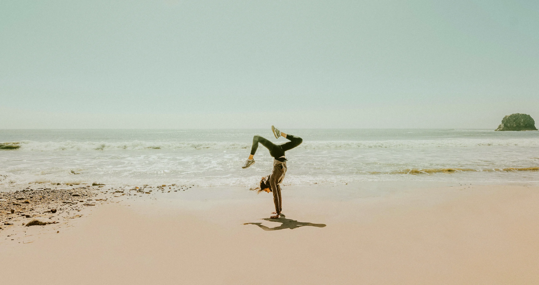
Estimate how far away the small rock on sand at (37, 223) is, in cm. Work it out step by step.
Edges: (26, 224), (46, 223)
Actual span ≈ 37.5 cm
Apparent span = sqrt((46 - 26)^2 + (224 - 223)^2) = 20 px
Focal length ≈ 240 px
Distance from the camera = focal length * actual span / apparent span = 240 * 37.5 / 20 = 450.0 cm
